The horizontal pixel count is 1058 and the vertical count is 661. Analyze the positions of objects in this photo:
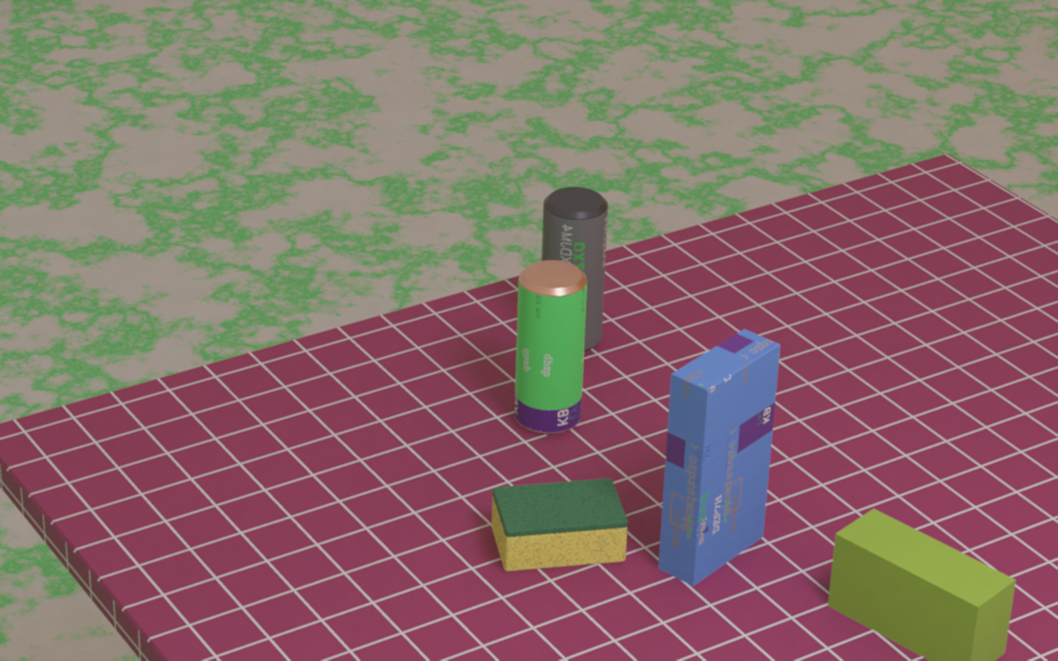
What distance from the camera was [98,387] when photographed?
334.0 centimetres

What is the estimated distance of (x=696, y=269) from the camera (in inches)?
92.21

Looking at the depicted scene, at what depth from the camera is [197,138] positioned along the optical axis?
3.954m

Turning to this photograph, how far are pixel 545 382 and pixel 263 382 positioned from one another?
24.6cm

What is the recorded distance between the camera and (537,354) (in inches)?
81.14

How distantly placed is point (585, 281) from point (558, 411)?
11.0 centimetres

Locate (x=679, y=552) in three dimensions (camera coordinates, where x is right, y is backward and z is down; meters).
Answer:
(0.110, -1.925, 0.162)

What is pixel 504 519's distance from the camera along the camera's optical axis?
193.3cm

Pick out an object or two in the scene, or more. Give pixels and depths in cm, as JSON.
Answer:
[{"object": "box", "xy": [717, 455], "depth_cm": 188.8}, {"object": "block", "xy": [919, 591], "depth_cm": 184.4}]

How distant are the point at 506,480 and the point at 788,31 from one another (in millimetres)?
2432

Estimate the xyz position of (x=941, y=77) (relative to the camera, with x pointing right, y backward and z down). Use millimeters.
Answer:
(659, -4219, -405)

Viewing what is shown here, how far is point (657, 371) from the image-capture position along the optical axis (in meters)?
2.190

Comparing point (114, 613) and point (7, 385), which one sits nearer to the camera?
point (114, 613)

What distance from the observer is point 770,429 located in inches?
76.19

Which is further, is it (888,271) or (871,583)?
(888,271)

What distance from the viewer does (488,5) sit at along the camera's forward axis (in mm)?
4414

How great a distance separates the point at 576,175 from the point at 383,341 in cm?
169.3

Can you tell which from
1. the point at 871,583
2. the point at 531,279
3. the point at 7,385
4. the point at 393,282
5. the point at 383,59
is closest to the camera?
the point at 871,583
